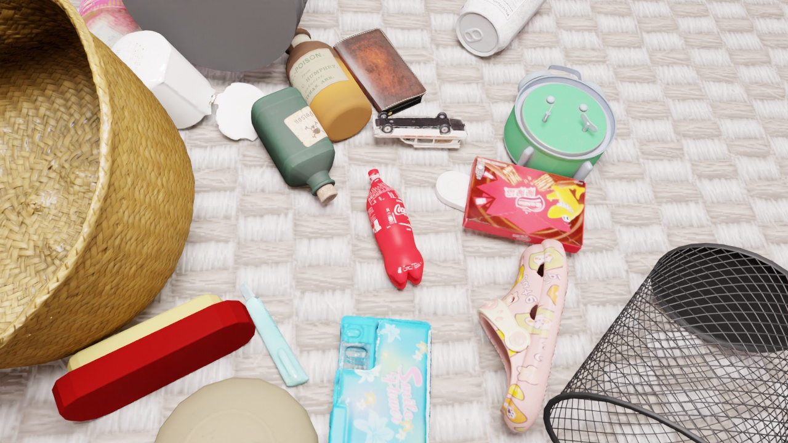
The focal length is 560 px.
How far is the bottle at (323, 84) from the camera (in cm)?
68.4
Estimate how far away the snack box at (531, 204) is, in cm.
64.3
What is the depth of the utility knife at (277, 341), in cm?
56.8
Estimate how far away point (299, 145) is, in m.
0.605
